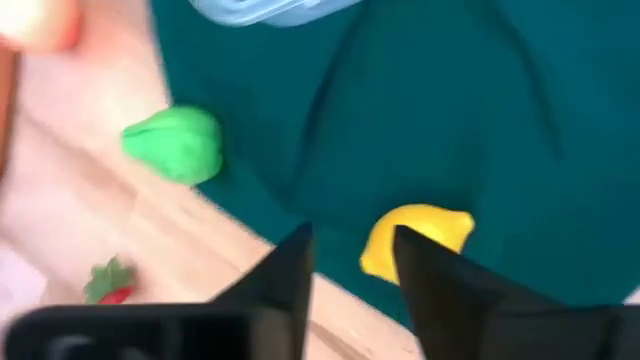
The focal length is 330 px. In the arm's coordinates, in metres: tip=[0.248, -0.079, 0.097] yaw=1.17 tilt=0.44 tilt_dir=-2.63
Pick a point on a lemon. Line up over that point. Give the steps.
Lemon: at (424, 220)
Where the gripper would land: (390, 198)
Error right in the picture ≈ 0.022 m
Error up in the picture ≈ -0.008 m
Picture right, in the arm's axes = (cos(yaw), sin(yaw)) = (cos(1.17), sin(1.17)) = (0.390, 0.921)
Picture up, in the arm's axes = (-sin(yaw), cos(yaw)) = (-0.921, 0.390)
Move = error right * picture right + error up * picture up = 0.022 * (0.390, 0.921) + (-0.008) * (-0.921, 0.390) = (0.016, 0.017) m
Goal = tip + move = (0.248, -0.079) + (0.016, 0.017) = (0.264, -0.062) m
Length of the move = sqrt(0.016^2 + 0.017^2) = 0.023 m
Lined up to begin with (within 0.02 m)? 0.023 >= 0.02, so no
